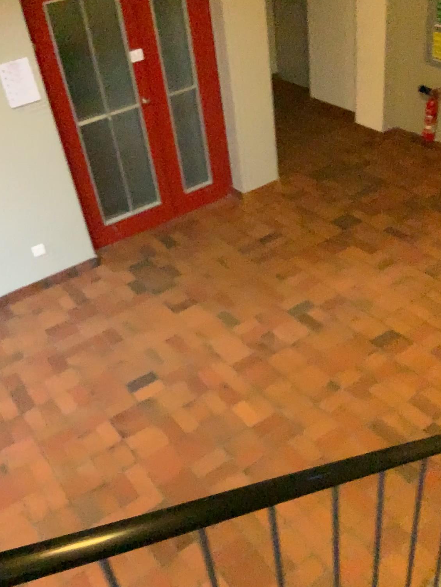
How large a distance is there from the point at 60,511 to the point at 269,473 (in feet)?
3.66

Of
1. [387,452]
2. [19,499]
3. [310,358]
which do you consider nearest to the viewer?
[387,452]

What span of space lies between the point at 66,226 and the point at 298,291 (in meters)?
1.89

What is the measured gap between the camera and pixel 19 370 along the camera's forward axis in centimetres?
426

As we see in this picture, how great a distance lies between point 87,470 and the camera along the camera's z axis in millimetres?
3517

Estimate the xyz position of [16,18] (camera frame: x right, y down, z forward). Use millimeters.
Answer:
(-1306, -1768, 4039)

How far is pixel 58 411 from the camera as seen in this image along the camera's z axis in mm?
3916

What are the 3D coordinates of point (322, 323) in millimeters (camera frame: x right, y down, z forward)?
(693, 204, 4257)

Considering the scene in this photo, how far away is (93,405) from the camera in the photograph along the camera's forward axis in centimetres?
392

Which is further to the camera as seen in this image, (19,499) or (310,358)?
(310,358)

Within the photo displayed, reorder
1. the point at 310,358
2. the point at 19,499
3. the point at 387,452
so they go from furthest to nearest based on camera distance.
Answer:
the point at 310,358 > the point at 19,499 > the point at 387,452

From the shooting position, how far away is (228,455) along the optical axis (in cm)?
347

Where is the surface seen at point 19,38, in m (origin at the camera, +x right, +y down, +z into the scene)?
(-1.30, -1.66, 4.09)

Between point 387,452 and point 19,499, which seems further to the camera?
point 19,499

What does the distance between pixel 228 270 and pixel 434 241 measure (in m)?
1.65

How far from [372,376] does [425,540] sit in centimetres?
117

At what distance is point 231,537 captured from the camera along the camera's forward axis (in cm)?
307

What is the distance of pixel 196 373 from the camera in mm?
4038

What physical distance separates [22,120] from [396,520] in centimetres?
345

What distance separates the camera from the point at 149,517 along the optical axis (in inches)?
43.0

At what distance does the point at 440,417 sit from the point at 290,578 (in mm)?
1257

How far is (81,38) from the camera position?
4.64m
